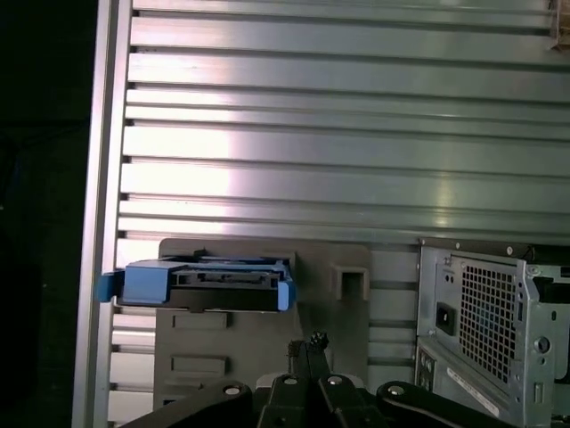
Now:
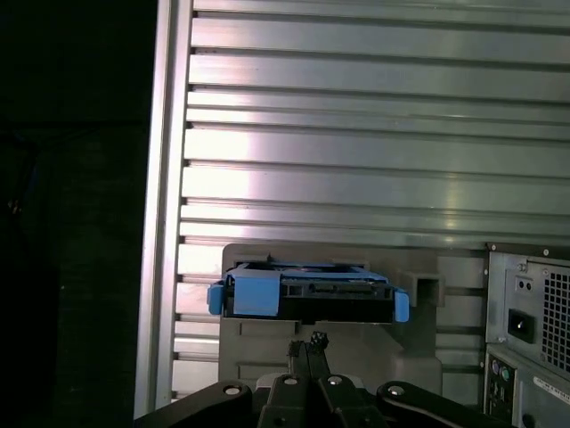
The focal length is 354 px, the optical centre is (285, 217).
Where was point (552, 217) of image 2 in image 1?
[485, 212]
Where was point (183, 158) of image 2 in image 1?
[123, 154]
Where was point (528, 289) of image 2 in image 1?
[451, 282]
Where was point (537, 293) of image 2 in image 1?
[457, 286]
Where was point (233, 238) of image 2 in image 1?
[171, 233]
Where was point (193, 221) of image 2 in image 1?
[132, 216]
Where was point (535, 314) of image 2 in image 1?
[456, 306]
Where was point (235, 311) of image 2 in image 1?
[125, 299]
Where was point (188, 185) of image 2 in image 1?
[126, 180]
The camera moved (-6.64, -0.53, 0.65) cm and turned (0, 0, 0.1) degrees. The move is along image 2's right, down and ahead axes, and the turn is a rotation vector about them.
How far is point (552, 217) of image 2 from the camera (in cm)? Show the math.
Match in image 1: (485, 212)
Lens distortion: small
Corrected for the turn = (485, 212) rotated by (0, 0, -0.1) degrees = (485, 212)
Disparity in x = 485 - 552 = -67 px
Pixels from centre = 485 - 285 = 200 px
Depth = (focal length * move right - pixels from centre * move ahead) / disparity = (354 * (-6.64) - 200 * 0.65) / (-67) = (-2350.56 - 130) / (-67) = -2480.56 / (-67) = 37.0 cm
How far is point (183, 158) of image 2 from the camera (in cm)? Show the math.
Match in image 1: (123, 154)
Lens distortion: small
Corrected for the turn = (123, 154) rotated by (0, 0, -0.1) degrees = (123, 154)
Disparity in x = 123 - 183 = -60 px
Pixels from centre = 123 - 285 = -162 px
Depth = (focal length * move right - pixels from centre * move ahead) / disparity = (354 * (-6.64) - (-162) * 0.65) / (-60) = (-2350.56 - (-105.3)) / (-60) = -2245.26 / (-60) = 37.4 cm
